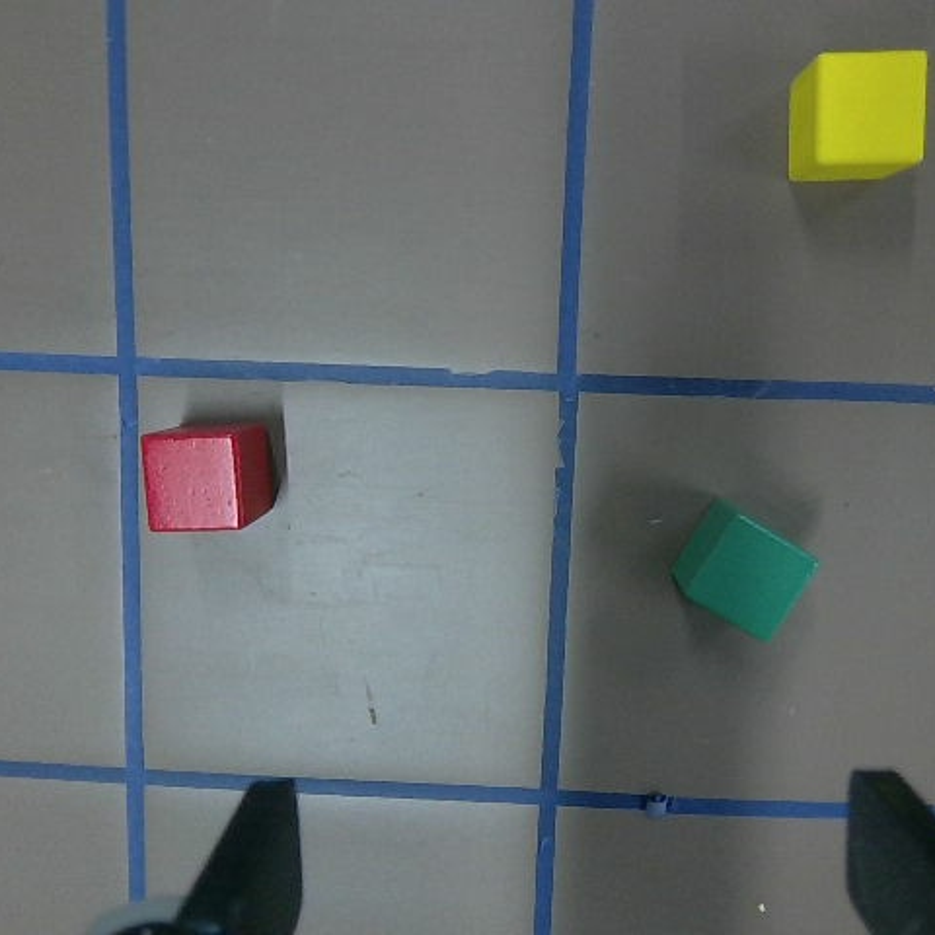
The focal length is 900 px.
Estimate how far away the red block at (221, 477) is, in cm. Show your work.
True size: about 6.5 cm
Edges: (145, 482), (273, 474)
Apparent size = sqrt((273 - 145)^2 + (482 - 474)^2) = 128 px
Depth = focal length * true size / apparent size = 900 * 6.5 / 128 = 45.7 cm
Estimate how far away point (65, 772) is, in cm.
52.4
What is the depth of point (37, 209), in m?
0.475
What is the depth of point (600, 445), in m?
0.487
